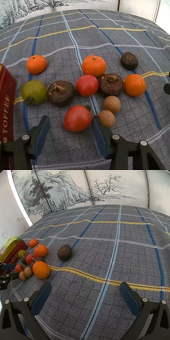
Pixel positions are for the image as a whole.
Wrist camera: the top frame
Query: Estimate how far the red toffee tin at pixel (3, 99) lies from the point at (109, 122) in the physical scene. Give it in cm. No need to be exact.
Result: around 15 centimetres
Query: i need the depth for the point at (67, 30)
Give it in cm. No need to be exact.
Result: around 28 centimetres
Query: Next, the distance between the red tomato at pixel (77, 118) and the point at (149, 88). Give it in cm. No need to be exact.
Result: around 15 centimetres
